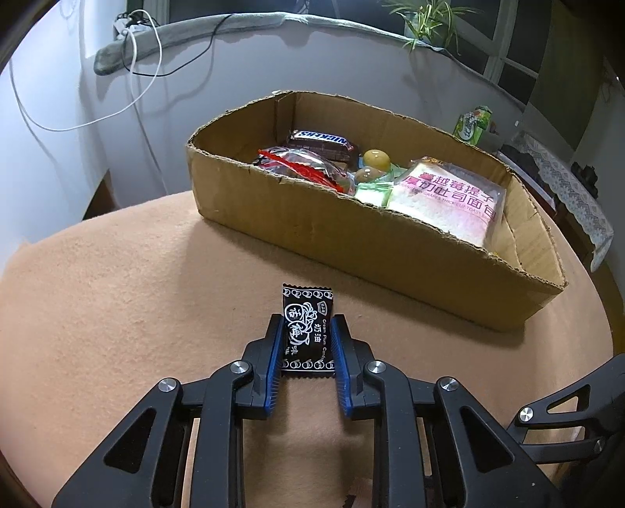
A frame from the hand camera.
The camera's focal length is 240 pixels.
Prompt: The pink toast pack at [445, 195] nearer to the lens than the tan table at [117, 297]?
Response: no

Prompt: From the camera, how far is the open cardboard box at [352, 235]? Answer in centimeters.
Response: 11.4 centimeters

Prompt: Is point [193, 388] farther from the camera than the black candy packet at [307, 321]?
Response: no

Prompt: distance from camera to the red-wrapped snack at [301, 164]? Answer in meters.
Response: 0.123 meters

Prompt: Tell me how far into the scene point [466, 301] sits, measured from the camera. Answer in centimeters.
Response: 12.0 centimeters

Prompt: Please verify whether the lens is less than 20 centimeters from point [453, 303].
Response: yes

